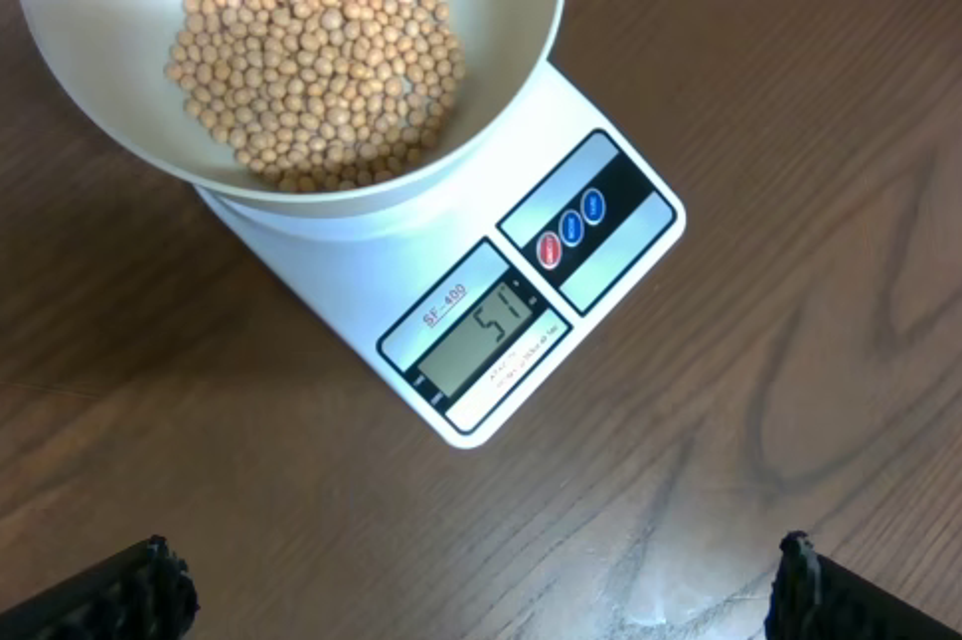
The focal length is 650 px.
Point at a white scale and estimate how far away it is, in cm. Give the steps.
Pixel: (466, 281)
Edges: (332, 326), (573, 85)
Span in the image = √((573 − 332)² + (326 − 85)²) = 341 px
Real span ≈ 15.0 cm
Distance = focal length × real span / span in the image = 650 × 15.0 / 341 = 28.6 cm
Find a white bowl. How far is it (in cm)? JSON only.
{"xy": [104, 38], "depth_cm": 21.8}
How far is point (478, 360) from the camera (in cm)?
27.4
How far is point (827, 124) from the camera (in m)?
0.33
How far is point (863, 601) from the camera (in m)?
0.08
